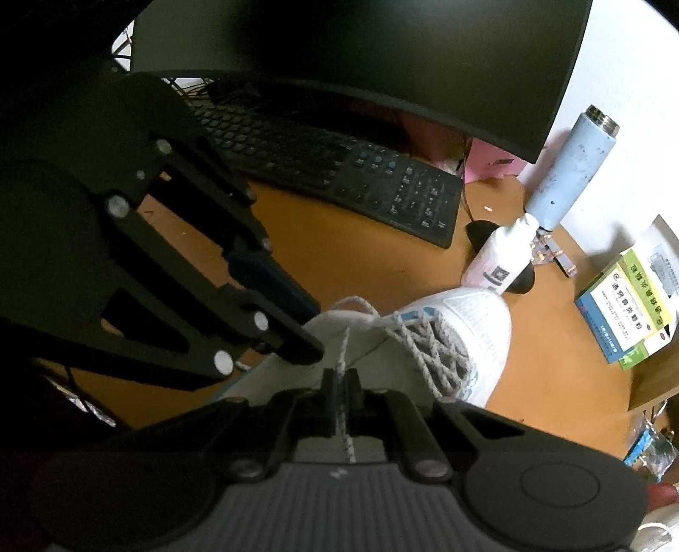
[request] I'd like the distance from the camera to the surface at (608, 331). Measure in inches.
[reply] 11.5 inches
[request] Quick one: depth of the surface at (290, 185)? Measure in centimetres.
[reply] 34.8 centimetres
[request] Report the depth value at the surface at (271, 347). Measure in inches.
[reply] 4.7 inches
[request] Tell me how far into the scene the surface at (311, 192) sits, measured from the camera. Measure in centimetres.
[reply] 34.5 centimetres
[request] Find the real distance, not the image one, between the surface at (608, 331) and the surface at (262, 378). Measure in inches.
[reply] 15.9 inches
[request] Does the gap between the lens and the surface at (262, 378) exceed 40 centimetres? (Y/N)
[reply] N
